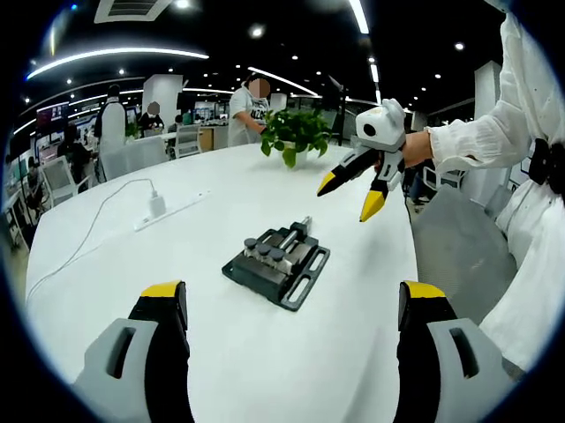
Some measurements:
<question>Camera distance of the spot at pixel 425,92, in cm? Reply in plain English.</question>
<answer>The spot at pixel 425,92 appears at a camera distance of 348.7cm.</answer>
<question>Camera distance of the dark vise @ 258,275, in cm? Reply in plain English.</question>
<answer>The dark vise @ 258,275 appears at a camera distance of 22.9cm.</answer>
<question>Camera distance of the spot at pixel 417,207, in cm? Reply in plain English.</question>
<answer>The spot at pixel 417,207 appears at a camera distance of 233.7cm.</answer>
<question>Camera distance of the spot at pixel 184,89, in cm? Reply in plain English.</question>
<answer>The spot at pixel 184,89 appears at a camera distance of 461.1cm.</answer>
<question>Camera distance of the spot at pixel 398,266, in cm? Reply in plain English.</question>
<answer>The spot at pixel 398,266 appears at a camera distance of 31.2cm.</answer>
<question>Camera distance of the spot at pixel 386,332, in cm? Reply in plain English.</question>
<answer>The spot at pixel 386,332 appears at a camera distance of 18.6cm.</answer>
